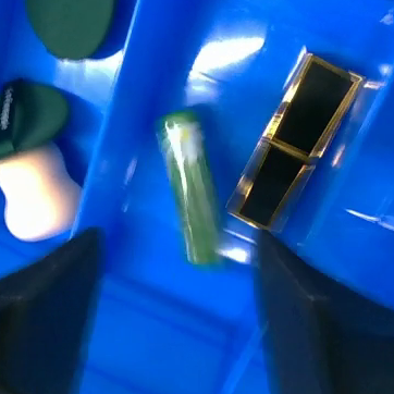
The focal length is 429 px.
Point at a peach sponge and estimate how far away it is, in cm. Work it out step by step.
Position in the image: (37, 203)
Endpoints: (5, 203), (77, 184)
Apparent size = √((77 - 5)² + (203 - 184)²) = 74 px
Real size ≈ 3.4 cm
Distance = focal length · real size / apparent size = 429 · 3.4 / 74 = 19.7 cm
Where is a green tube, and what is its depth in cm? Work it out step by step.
Position in the image: (191, 203)
Endpoints: (175, 111), (209, 265)
Apparent size = √((209 - 175)² + (265 - 111)²) = 158 px
Real size ≈ 7.3 cm
Distance = focal length · real size / apparent size = 429 · 7.3 / 158 = 19.8 cm
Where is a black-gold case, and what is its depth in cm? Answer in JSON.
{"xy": [295, 140], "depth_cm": 17.4}
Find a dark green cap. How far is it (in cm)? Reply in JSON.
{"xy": [15, 121], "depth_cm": 19.2}
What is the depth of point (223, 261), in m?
0.221
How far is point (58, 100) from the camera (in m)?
0.204
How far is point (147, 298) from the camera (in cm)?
23.3
